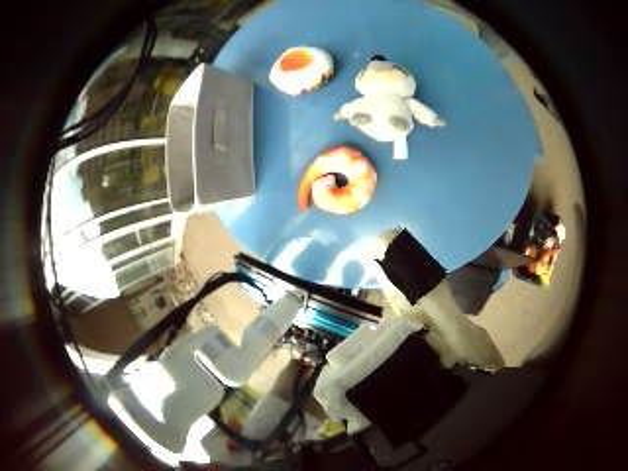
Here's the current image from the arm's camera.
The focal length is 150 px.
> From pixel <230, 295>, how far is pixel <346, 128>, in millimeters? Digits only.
2659
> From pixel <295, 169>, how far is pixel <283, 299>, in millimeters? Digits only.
379
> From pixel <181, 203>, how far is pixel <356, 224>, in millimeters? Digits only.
507
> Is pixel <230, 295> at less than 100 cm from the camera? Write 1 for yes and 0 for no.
0
